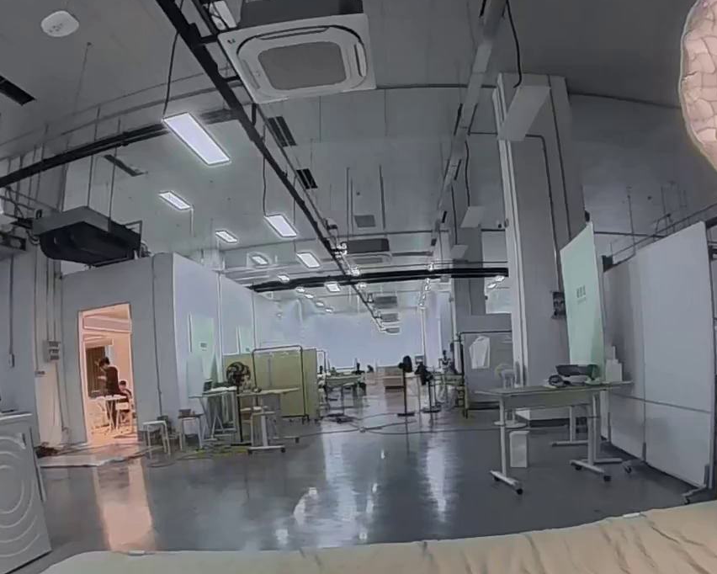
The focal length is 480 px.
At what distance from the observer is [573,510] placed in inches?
97.02

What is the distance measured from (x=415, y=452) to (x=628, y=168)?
20.667 feet

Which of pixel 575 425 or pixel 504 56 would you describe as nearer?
pixel 575 425

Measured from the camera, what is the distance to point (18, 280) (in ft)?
21.858

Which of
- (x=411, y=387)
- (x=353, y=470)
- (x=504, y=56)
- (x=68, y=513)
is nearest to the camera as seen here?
(x=68, y=513)

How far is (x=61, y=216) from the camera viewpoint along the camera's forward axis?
6231 mm

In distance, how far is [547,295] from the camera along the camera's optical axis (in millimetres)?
6114

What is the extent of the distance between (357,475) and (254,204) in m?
5.473

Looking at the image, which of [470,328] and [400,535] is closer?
[400,535]

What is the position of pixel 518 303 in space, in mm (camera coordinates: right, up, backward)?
(2154, -164, -6296)

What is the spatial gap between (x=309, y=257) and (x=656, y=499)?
6.852 m

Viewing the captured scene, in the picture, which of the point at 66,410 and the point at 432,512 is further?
the point at 66,410

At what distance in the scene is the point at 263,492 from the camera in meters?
3.684

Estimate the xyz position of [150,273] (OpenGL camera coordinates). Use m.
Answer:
(-3.288, 0.352, -7.314)

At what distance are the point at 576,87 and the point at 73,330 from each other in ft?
28.617

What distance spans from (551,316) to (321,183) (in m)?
4.928

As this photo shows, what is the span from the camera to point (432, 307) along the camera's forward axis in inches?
314.63

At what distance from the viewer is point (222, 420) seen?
21.433 ft

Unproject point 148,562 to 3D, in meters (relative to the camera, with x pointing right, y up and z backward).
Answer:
(-0.582, -0.681, -1.045)

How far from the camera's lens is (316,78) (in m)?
3.786

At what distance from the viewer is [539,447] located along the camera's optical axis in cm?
454.0

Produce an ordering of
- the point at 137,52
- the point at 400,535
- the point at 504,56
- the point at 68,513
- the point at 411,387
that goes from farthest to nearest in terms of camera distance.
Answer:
the point at 411,387 > the point at 504,56 > the point at 137,52 > the point at 68,513 > the point at 400,535

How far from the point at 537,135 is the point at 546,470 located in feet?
16.340
